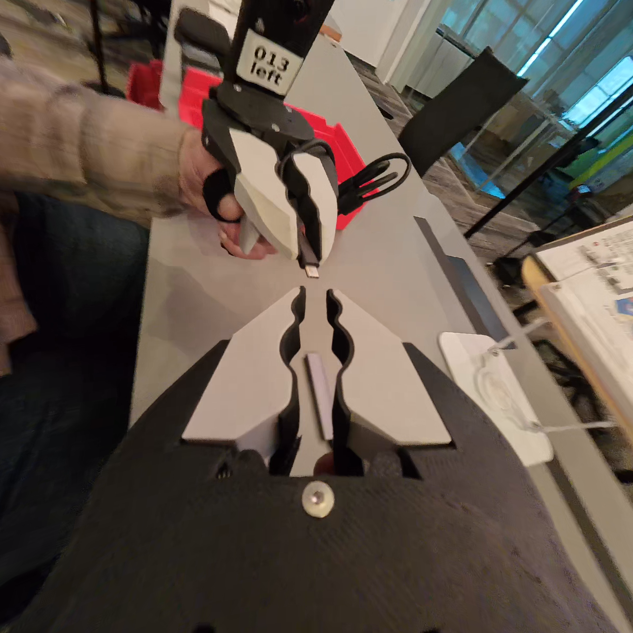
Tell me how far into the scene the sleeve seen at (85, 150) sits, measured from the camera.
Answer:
The range from the camera to the sleeve seen at (85, 150) is 0.22 meters.
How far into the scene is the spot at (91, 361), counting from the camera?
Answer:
Relative to the camera, the spot at (91, 361) sits at a depth of 0.30 meters.
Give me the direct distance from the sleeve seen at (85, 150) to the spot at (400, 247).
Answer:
The 3D distance between the sleeve seen at (85, 150) and the spot at (400, 247) comes to 0.53 meters.
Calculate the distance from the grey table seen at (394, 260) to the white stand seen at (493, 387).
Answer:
The grey table seen at (394, 260) and the white stand seen at (493, 387) sit about 0.29 meters from each other.
